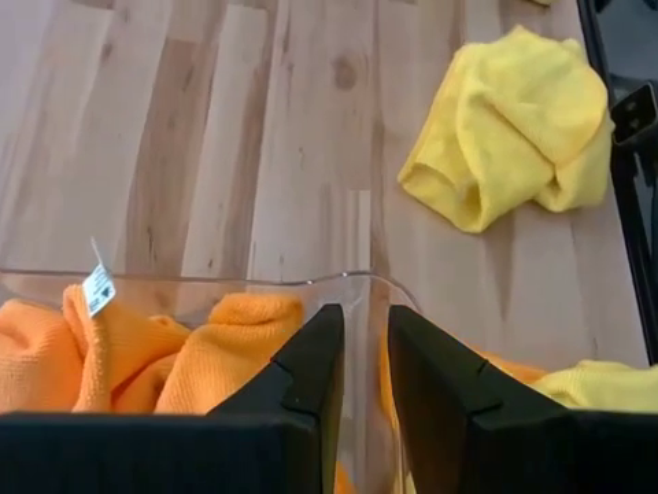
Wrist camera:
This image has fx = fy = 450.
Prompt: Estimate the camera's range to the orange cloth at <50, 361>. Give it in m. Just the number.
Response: 0.203

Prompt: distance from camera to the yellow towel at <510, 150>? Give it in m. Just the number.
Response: 0.348

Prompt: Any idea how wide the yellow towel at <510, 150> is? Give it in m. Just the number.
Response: 0.151

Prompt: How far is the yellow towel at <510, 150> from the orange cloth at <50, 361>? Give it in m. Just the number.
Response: 0.334

